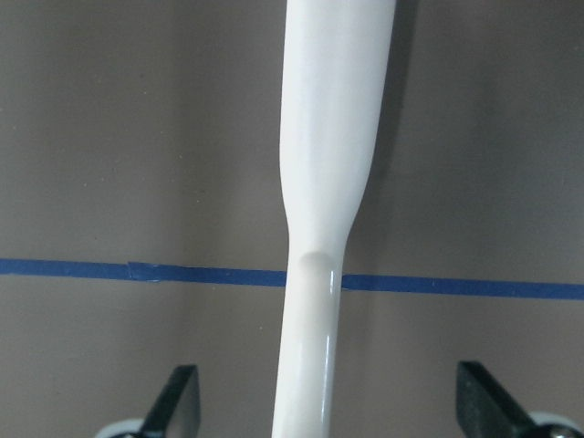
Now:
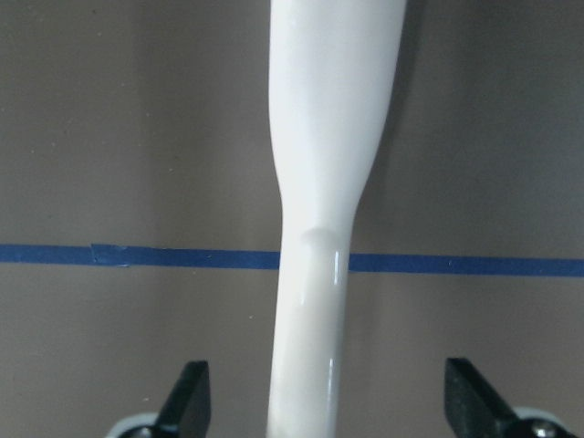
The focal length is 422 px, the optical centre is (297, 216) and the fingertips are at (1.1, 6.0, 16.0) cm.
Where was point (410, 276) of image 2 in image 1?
[398, 294]
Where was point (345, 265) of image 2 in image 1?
[338, 284]
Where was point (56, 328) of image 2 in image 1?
[93, 334]
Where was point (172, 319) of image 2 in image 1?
[193, 329]
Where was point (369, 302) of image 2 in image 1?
[363, 316]
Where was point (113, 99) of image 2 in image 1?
[153, 143]
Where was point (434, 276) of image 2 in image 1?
[420, 294]
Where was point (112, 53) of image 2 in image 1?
[155, 107]
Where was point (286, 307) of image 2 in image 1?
[291, 319]
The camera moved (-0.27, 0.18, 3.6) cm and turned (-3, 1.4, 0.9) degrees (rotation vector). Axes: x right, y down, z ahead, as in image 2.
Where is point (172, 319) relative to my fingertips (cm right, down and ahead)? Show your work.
In image 1: (193, 329)
Lens distortion: small
Without the rotation = (193, 329) rotated by (3, -1.4, -0.9) degrees = (185, 308)
Disparity in x = 185 − 172 = 13 px
Pixels from centre = 185 − 297 = -112 px
Depth = (focal length × move right − pixels from centre × move ahead) / disparity = (422 × (-0.27) − (-112) × 3.6) / 13 = (-113.94 − (-403.2)) / 13 = 289.26 / 13 = 22.3 cm
Right of the camera = (x − centre x) × depth / focal length = (172 − 297) × 22.3 / 422 = -6.6 cm
Down from the camera = (y − centre y) × depth / focal length = (319 − 216) × 22.3 / 422 = 5.4 cm
Offset = (right, down, depth) − fingertips = (-6.6, 5.4, 22.3) − (1.1, 6.0, 16.0) = (-7.7, -0.6, 6.3) cm
Is that point where the fingertips would close? no
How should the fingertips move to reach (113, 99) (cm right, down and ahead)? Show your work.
In image 1: (153, 143)
Lens distortion: small
Without the rotation = (153, 143) rotated by (3, -1.4, -0.9) degrees = (138, 122)
Disparity in x = 138 − 113 = 25 px
Pixels from centre = 138 − 297 = -159 px
Depth = (focal length × move right − pixels from centre × move ahead) / disparity = (422 × (-0.27) − (-159) × 3.6) / 25 = (-113.94 − (-572.4)) / 25 = 458.46 / 25 = 18.3 cm
Right of the camera = (x − centre x) × depth / focal length = (113 − 297) × 18.3 / 422 = -8.0 cm
Down from the camera = (y − centre y) × depth / focal length = (99 − 216) × 18.3 / 422 = -5.1 cm
Offset = (right, down, depth) − fingertips = (-8.0, -5.1, 18.3) − (1.1, 6.0, 16.0) = (-9.1, -11.1, 2.3) cm
Is that point where the fingertips would close? no
